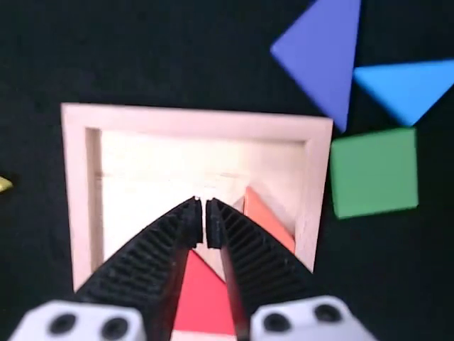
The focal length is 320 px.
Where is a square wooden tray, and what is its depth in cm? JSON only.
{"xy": [198, 120], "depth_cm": 14.8}
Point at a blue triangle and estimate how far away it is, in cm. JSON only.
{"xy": [412, 86], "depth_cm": 13.9}
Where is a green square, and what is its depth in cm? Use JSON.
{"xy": [372, 170], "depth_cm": 14.8}
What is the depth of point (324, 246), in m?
0.164
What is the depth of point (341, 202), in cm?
15.2
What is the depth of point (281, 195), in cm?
15.7
